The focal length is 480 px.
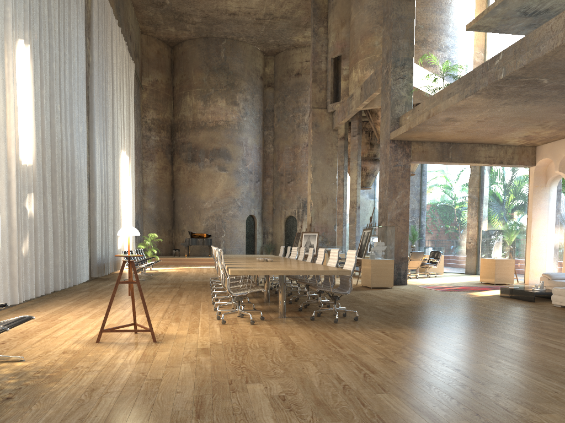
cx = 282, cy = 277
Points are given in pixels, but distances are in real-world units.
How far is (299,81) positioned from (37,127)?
771 inches

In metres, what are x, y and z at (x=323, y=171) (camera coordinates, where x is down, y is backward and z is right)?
(-4.29, -19.59, 1.66)

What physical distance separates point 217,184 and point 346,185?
760 centimetres

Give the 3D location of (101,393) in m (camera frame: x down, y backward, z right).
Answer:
(0.86, -3.55, -1.32)

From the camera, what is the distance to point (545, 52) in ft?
22.7

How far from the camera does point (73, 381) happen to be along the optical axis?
151 inches

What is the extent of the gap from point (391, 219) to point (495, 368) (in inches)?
350

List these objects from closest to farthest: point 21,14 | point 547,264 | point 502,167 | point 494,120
point 21,14 → point 494,120 → point 547,264 → point 502,167

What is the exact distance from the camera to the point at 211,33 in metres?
24.3

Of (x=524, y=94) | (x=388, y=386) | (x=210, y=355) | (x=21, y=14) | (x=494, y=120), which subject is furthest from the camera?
(x=494, y=120)

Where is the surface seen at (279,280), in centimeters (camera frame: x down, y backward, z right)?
(5, -719, -5)

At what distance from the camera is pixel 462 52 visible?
636 inches

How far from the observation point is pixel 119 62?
1716cm

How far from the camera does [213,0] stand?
828 inches

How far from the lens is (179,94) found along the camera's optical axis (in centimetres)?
2572

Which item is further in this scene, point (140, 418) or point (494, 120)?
point (494, 120)

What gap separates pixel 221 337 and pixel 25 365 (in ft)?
6.80

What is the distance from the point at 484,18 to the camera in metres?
10.8

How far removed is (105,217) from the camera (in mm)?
14662

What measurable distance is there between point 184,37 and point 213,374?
24912 millimetres

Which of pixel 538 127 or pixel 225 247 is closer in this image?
pixel 538 127

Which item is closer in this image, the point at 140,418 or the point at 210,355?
the point at 140,418

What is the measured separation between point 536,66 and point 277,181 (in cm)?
2042
